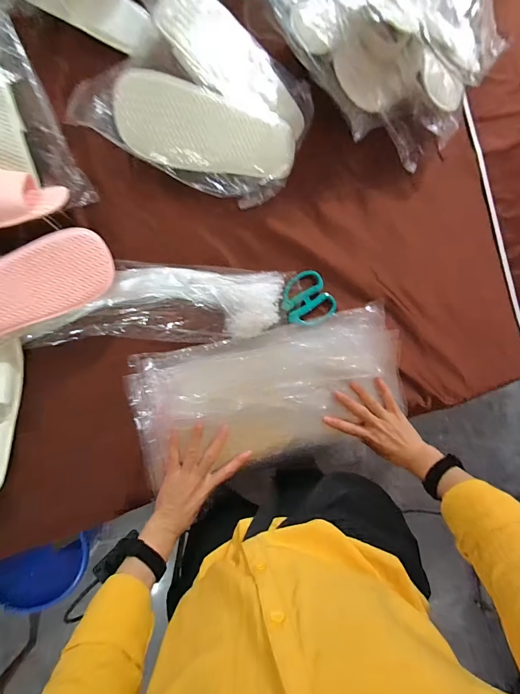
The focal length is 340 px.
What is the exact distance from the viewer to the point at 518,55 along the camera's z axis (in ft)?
2.13

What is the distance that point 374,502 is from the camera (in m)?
0.50

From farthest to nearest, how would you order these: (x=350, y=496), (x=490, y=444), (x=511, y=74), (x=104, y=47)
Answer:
1. (x=490, y=444)
2. (x=511, y=74)
3. (x=104, y=47)
4. (x=350, y=496)

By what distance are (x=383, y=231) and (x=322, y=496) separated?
0.44 metres

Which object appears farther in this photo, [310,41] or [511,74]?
[511,74]

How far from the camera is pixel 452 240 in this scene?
0.59 meters

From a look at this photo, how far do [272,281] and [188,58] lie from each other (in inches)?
13.09

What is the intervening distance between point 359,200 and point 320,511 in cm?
49.8

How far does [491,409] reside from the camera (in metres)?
1.39

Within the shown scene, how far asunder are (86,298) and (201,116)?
312 mm

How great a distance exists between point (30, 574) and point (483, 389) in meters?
1.10

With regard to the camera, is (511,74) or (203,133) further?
(511,74)

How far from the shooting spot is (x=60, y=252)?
1.539ft

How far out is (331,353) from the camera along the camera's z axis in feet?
1.75

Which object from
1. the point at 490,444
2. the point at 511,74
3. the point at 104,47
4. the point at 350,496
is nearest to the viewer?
the point at 350,496

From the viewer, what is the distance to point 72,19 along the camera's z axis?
51.9 cm

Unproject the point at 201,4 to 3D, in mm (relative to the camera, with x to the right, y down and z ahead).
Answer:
(-85, -494, 495)

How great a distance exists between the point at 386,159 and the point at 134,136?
1.324 ft

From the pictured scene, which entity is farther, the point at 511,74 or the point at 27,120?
the point at 511,74

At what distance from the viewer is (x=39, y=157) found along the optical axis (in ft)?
1.68

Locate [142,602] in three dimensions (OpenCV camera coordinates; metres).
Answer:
(-0.140, 0.302, 0.406)

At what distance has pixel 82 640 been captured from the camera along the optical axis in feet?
1.14

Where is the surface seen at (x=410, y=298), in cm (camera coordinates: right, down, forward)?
(26.0, -8.3, 59.1)
